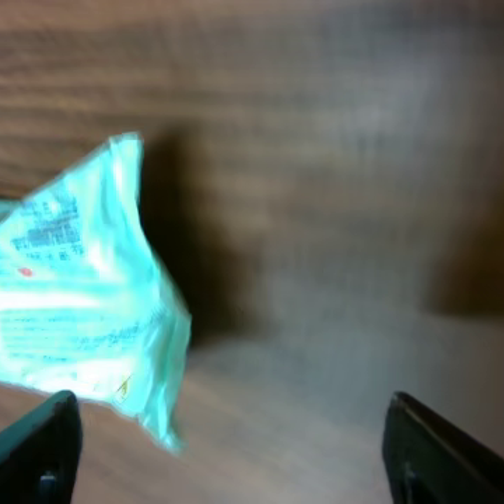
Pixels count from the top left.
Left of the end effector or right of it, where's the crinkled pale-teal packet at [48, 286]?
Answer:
From what I can see, left.
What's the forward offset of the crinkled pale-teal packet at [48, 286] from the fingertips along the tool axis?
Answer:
Close to 1.8 in.
